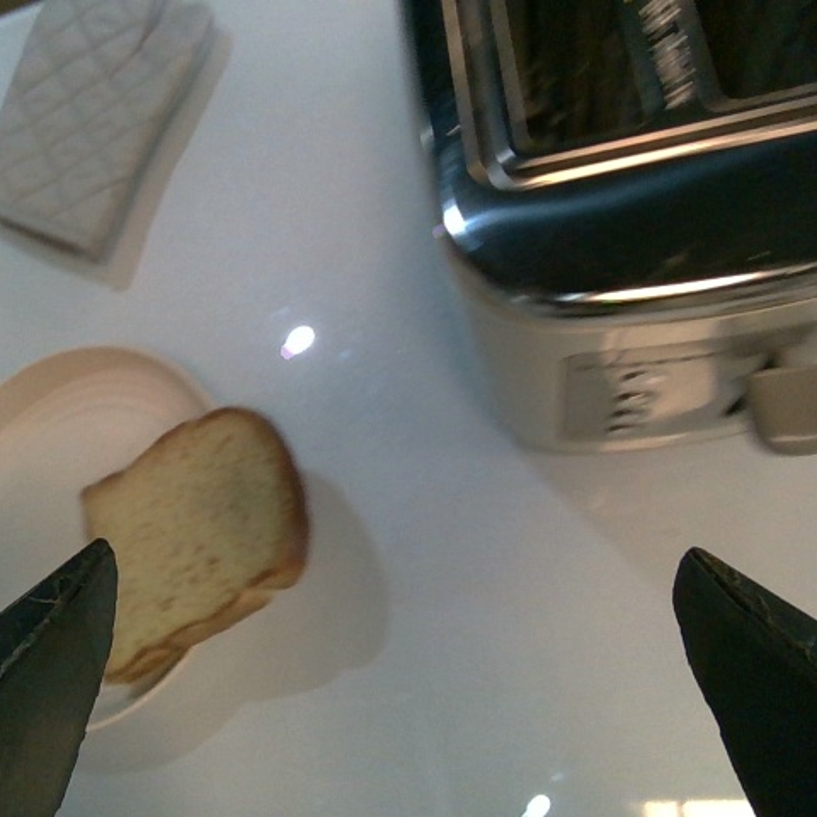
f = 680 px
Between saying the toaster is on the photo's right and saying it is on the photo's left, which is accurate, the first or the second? the first
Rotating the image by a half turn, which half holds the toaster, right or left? left
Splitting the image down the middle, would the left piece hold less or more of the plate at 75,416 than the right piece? more
